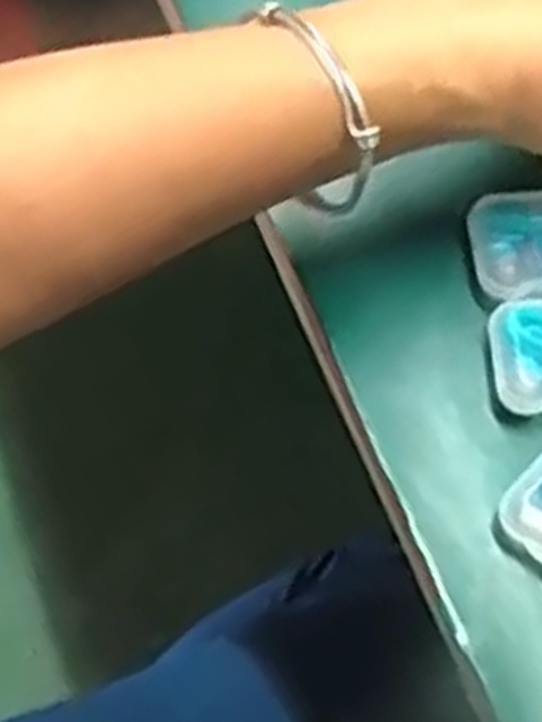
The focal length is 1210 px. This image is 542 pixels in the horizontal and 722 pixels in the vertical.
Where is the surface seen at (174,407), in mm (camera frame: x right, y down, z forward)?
(-90, 42, 1126)

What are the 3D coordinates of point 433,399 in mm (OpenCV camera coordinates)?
(50, 11, 375)

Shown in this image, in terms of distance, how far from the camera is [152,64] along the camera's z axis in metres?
0.31

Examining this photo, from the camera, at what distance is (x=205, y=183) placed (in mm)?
315

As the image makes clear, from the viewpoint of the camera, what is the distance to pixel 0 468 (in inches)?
44.23

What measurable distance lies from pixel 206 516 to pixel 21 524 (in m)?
0.17

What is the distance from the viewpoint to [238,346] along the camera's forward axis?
1118 mm

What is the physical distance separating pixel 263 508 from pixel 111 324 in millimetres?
219

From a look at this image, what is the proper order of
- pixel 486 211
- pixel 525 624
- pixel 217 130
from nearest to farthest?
pixel 217 130 → pixel 525 624 → pixel 486 211

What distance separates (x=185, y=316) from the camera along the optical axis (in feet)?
3.66

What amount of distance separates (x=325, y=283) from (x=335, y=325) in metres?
0.02

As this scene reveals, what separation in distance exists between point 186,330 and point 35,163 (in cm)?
82.8

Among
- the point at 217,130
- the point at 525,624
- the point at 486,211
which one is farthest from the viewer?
the point at 486,211

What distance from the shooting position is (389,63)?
0.32 metres

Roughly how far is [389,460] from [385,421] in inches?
0.50

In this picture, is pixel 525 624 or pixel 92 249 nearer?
pixel 92 249

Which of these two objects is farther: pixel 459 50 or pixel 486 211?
pixel 486 211

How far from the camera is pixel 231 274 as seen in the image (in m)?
1.11

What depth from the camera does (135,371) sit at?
112.3cm

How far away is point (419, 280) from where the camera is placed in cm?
39.6

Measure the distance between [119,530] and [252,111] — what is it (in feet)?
2.80

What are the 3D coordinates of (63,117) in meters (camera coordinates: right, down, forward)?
(-0.052, -0.061, 0.299)

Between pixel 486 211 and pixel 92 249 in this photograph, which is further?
pixel 486 211
